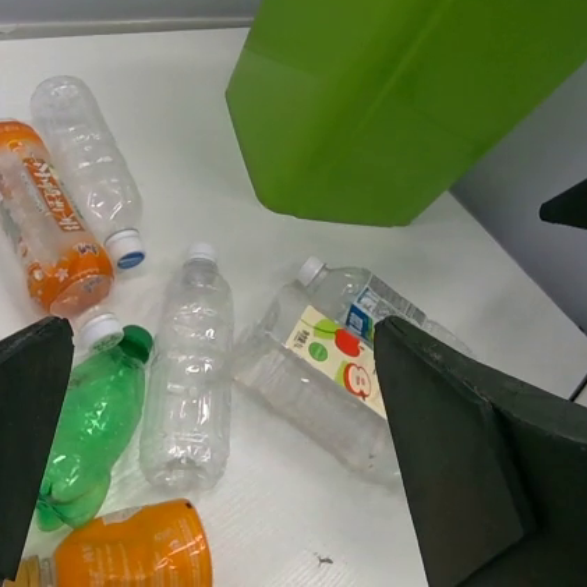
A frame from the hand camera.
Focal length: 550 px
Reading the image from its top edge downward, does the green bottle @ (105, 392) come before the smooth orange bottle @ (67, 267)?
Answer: no
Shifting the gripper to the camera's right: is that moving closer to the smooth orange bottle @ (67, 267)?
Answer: no
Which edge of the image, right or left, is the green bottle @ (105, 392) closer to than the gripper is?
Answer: left
